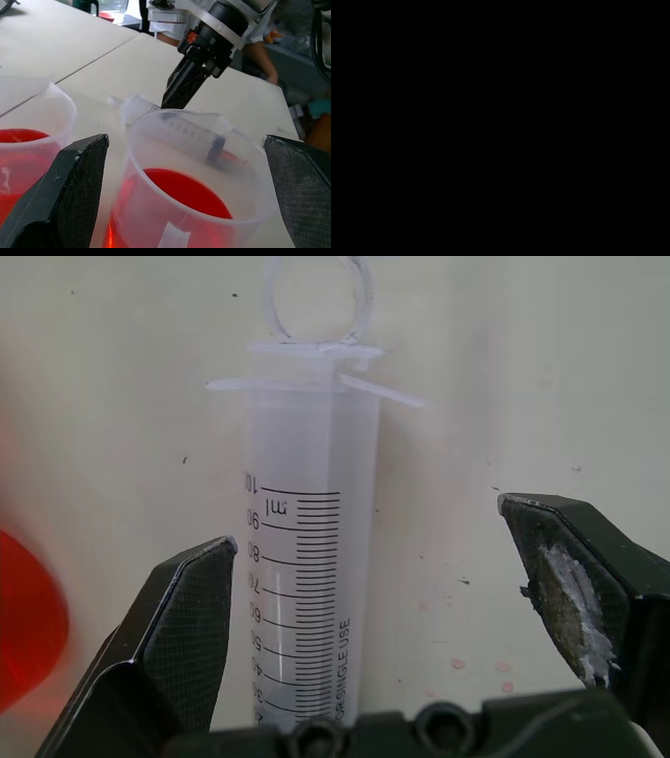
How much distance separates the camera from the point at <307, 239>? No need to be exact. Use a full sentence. Measured from the camera, the point at <307, 239> is 71 mm away.
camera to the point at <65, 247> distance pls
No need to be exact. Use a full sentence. The distance from the camera to the point at <65, 247> comes out to 61 mm.
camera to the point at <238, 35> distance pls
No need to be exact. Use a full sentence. In this image, the depth of the point at <238, 35> is roughly 262 mm.
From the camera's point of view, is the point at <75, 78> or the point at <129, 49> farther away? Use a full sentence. Out of the point at <129, 49> and the point at <75, 78>, the one further from the camera is the point at <129, 49>.
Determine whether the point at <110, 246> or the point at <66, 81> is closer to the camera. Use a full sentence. Of the point at <66, 81> and the point at <110, 246>, the one nearer the lens is the point at <110, 246>.
